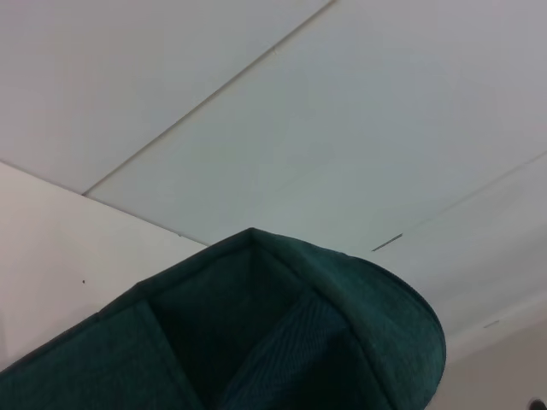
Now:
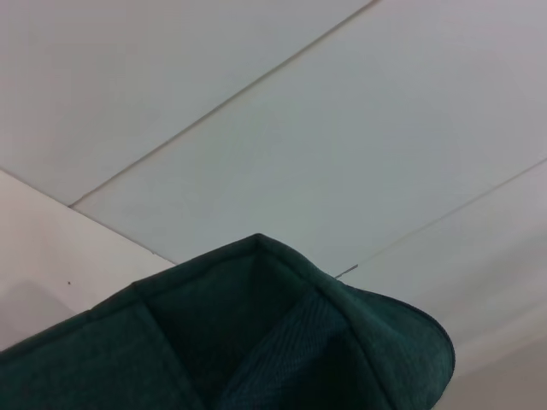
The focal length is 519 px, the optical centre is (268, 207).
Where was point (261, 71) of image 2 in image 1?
[280, 33]
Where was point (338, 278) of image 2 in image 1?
[382, 247]
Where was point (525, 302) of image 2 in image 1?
out of view
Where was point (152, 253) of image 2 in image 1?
[178, 235]
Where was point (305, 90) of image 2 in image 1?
[335, 51]
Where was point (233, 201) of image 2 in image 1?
[261, 177]
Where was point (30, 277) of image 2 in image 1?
[37, 280]
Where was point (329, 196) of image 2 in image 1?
[368, 165]
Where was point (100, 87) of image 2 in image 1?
[96, 66]
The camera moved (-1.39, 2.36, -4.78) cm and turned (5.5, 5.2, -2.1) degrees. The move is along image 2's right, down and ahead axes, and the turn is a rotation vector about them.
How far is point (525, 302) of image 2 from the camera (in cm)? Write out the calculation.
In image 1: out of view, so can't triangulate
Estimated depth ≈ 113.6 cm
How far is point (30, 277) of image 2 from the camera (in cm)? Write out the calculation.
In image 1: (37, 280)
Lens distortion: small
Without the rotation = (37, 280) rotated by (-5.5, -5.2, 2.1) degrees = (-31, 326)
Disparity in x = -31 − 30 = -61 px
Pixels from centre = -31 − 268 = -299 px
Depth = (focal length × move right − pixels from centre × move ahead) ÷ disparity = (519 × (-1.39) − (-299) × (-4.78)) ÷ (-61) = (-721.41 − 1429.22) ÷ (-61) = -2150.63 ÷ (-61) = 35.3 cm
